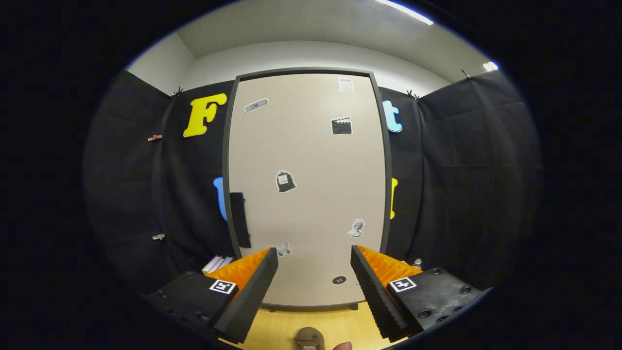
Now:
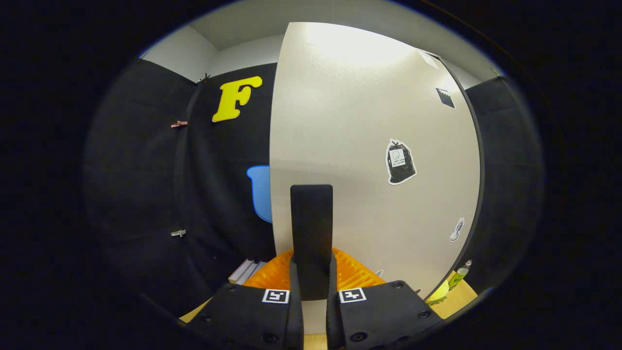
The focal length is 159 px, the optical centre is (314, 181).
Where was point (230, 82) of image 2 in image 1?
[199, 98]
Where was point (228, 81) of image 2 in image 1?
[197, 97]
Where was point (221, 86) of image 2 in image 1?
[192, 102]
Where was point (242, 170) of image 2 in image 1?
[209, 181]
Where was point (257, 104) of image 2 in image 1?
[220, 122]
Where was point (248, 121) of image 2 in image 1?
[213, 137]
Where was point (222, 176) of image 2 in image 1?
[193, 186]
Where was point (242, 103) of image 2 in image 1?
[208, 120]
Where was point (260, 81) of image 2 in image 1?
[225, 98]
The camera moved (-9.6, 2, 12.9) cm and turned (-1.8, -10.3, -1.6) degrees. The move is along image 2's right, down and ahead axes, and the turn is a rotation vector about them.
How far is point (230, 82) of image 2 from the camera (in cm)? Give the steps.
Same point in image 1: (199, 98)
Lens distortion: too large to triangulate
Estimated depth ≈ 68.6 cm
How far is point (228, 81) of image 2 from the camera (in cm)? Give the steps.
Same point in image 1: (197, 97)
Lens distortion: too large to triangulate
Estimated depth ≈ 68.7 cm
